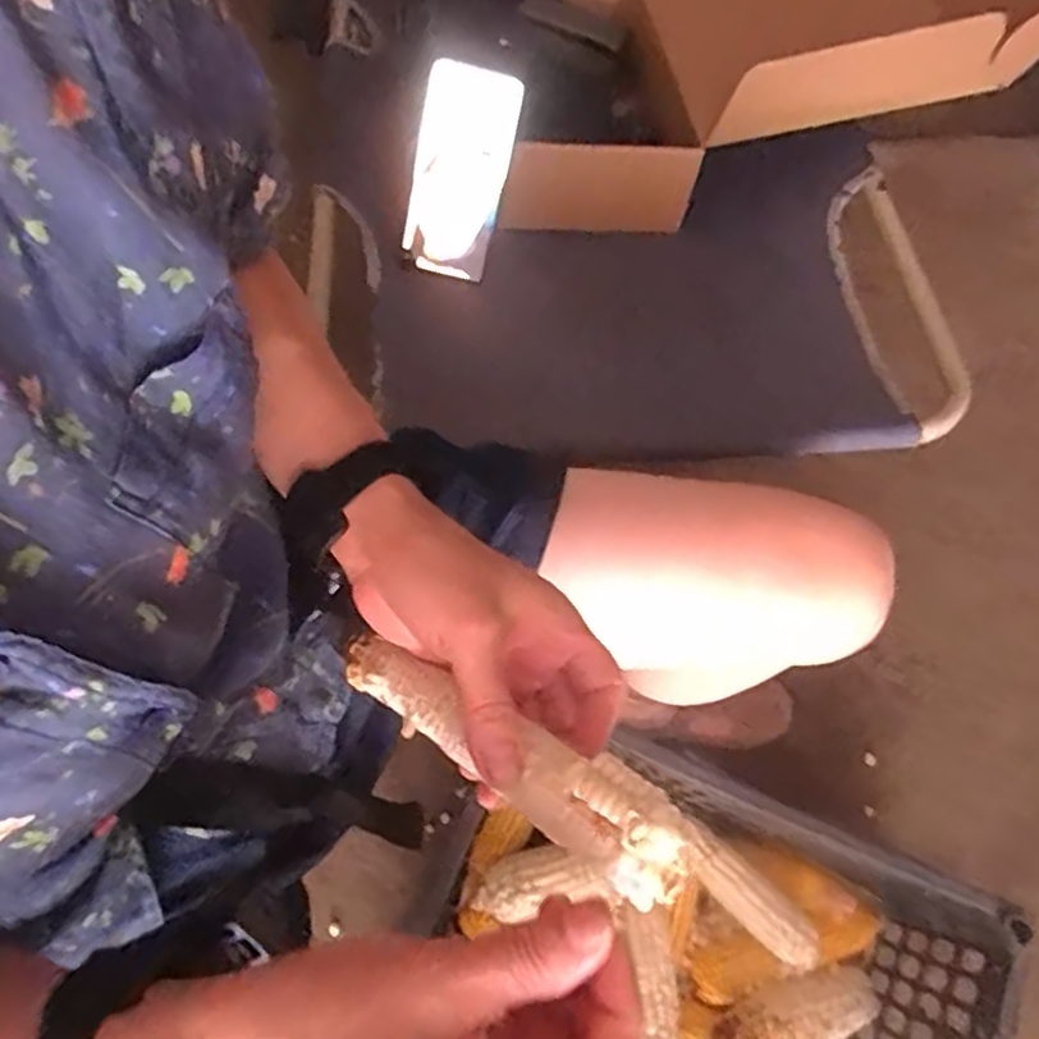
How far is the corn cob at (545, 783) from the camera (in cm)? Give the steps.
Edge pixels: (363, 634), (683, 886)
True size parallel to the image plane ≈ 17.0 cm
Apparent size = √((683 − 363)² + (886 − 634)²) = 407 px
Focal length ≈ 810 px
Distance = focal length × true size / apparent size = 810 × 17.0 / 407 = 33.8 cm
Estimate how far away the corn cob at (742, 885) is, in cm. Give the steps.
Edge pixels: (682, 835), (817, 962)
True size parallel to the image plane ≈ 17.1 cm
Apparent size = √((817 − 682)² + (962 − 835)²) = 185 px
Distance = focal length × true size / apparent size = 810 × 17.1 / 185 = 74.9 cm
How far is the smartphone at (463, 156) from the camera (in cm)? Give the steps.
Edge pixels: (478, 66), (437, 274)
True size parallel to the image plane ≈ 17.6 cm
Apparent size = √((478 − 437)² + (274 − 66)²) = 212 px
Distance = focal length × true size / apparent size = 810 × 17.6 / 212 = 67.2 cm
